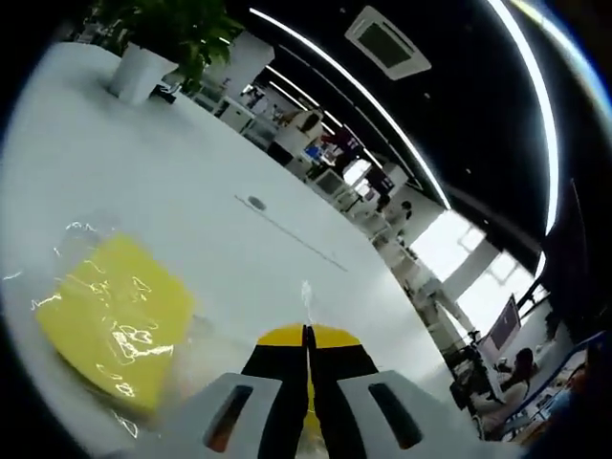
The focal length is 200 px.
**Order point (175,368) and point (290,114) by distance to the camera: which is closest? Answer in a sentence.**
Point (175,368) is nearer.

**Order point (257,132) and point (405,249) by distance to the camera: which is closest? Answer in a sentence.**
Point (257,132) is nearer.

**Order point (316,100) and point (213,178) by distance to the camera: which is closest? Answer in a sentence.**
Point (213,178) is nearer.

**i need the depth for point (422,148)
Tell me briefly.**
Looks like 376 cm.

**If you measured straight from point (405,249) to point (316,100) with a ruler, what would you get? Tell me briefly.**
Close to 490 cm.

